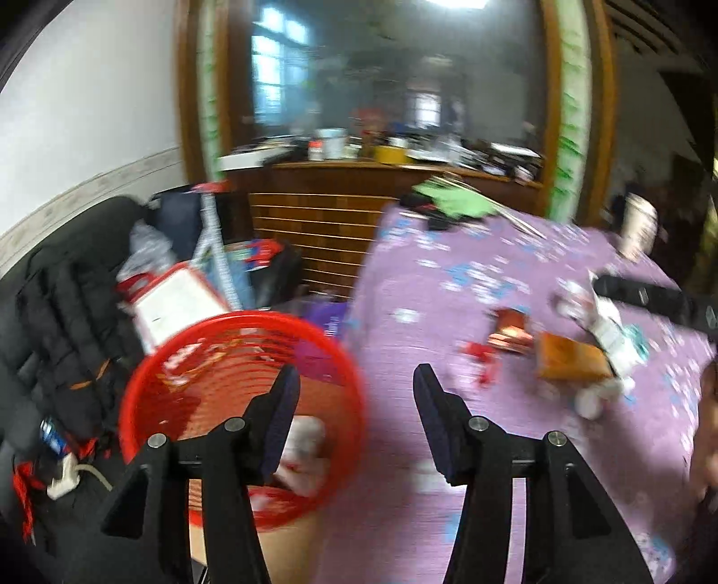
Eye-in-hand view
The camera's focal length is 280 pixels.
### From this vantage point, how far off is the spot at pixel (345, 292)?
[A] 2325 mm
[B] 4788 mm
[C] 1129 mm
C

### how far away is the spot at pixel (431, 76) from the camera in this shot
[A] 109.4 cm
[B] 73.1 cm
B

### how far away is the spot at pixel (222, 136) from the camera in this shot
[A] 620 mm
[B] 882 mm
B

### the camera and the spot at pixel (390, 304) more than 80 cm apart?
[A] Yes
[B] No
B

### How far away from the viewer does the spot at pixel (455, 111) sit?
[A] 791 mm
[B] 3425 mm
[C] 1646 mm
A

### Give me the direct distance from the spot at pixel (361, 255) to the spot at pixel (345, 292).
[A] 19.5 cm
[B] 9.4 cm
A

